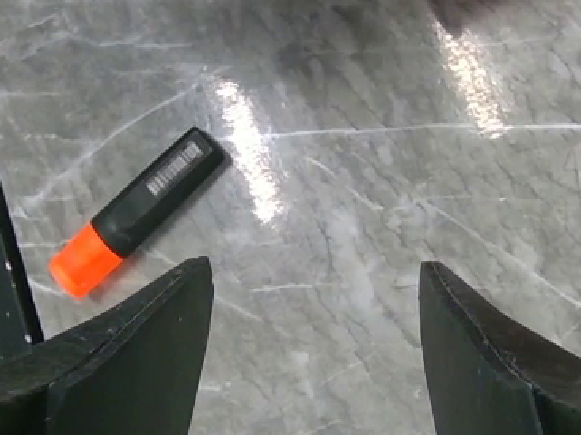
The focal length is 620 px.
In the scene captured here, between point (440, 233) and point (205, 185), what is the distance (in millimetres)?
122

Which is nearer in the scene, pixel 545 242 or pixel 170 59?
pixel 545 242

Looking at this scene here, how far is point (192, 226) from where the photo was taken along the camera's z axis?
1.061 feet

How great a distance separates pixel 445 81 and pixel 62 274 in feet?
0.702

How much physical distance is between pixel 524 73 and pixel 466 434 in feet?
0.753

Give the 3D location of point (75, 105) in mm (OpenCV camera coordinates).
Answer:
(-118, -62, 349)

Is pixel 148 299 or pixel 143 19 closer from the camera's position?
pixel 148 299

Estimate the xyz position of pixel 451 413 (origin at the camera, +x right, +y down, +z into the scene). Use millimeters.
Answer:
(27, 33, 104)

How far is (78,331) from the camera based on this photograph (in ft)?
0.336

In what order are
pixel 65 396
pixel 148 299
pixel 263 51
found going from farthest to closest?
pixel 263 51, pixel 148 299, pixel 65 396

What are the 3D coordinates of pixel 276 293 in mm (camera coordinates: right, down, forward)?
(-7, 37, 308)

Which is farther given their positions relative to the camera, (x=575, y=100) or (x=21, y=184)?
(x=21, y=184)

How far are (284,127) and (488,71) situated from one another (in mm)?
103

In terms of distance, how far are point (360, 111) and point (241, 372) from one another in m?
0.141

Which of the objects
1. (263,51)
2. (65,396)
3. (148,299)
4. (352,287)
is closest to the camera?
(65,396)

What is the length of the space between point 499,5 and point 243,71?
0.131 m

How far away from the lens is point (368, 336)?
29.4cm

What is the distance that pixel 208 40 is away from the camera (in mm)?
329

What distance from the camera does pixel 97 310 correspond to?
33.6 cm

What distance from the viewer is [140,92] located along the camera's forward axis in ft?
1.109

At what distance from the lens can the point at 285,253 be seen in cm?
30.8

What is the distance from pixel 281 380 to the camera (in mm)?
304

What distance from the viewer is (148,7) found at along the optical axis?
34.1 cm
